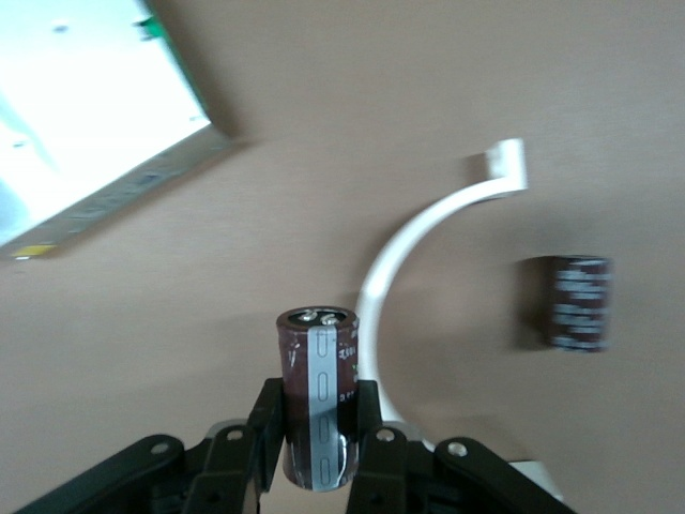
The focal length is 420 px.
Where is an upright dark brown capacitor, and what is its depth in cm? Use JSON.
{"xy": [318, 369], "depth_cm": 14.1}
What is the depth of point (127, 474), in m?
0.099
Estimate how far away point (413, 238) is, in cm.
19.9
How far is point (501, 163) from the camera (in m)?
0.201
